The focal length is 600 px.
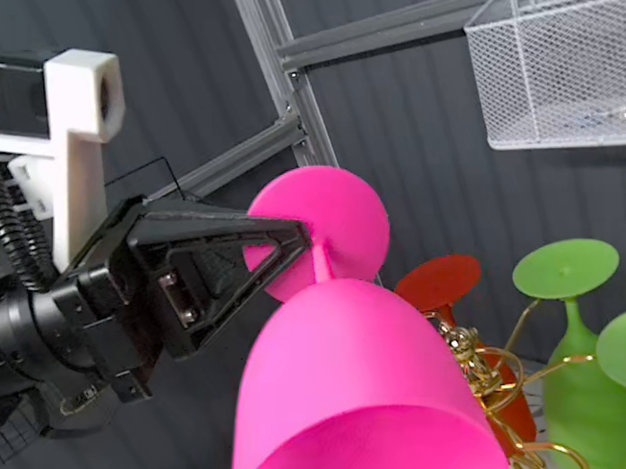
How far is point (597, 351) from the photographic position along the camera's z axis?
1.107 ft

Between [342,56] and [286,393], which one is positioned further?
[342,56]

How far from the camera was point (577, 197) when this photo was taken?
0.686 metres

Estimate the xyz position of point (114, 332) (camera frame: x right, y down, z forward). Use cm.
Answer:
(-8.6, 4.2, 27.1)

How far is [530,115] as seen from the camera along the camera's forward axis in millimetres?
529

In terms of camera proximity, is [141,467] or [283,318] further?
[141,467]

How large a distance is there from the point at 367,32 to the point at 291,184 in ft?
1.779

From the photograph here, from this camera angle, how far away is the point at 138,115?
2.768ft

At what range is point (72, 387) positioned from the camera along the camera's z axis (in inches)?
12.31

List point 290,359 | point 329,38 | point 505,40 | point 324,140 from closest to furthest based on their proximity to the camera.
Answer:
point 290,359, point 505,40, point 329,38, point 324,140

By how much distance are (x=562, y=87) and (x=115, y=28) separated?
567mm

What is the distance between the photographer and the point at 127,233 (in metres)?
0.290

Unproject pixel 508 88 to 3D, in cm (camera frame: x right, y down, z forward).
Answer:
(17.4, -11.8, 53.5)

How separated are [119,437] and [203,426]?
0.126 m

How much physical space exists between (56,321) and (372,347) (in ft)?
0.608

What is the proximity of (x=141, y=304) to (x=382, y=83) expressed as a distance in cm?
61.4

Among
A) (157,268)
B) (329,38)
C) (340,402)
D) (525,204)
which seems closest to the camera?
(340,402)

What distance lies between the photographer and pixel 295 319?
7.76 inches

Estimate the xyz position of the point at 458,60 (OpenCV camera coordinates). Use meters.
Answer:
(0.175, -0.188, 0.728)

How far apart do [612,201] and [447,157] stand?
22.9cm

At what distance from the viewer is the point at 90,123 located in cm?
27.2

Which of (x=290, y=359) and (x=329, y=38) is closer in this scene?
(x=290, y=359)

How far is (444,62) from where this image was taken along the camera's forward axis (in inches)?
29.29
